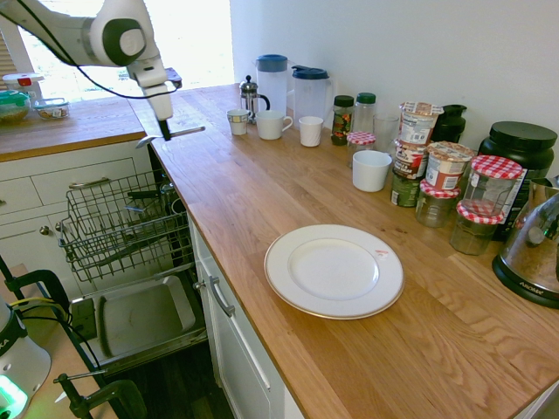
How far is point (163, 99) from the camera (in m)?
0.77
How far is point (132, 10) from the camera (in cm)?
68.9
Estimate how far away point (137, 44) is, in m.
0.69
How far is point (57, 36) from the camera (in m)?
0.66
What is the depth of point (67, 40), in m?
0.66
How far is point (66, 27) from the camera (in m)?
0.66
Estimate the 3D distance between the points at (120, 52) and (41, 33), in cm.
14.2
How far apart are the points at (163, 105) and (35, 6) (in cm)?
27.3
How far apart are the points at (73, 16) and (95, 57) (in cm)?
9.6
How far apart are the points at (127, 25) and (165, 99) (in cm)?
15.9
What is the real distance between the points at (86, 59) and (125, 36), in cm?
9.7
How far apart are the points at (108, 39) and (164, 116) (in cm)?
19.1
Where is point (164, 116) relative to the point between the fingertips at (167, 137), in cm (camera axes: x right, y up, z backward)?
4.0, 2.0, 13.9
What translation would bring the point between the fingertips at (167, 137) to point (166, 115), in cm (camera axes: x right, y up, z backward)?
4.4, 2.2, 13.8
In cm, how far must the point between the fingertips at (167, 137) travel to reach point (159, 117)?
14.7
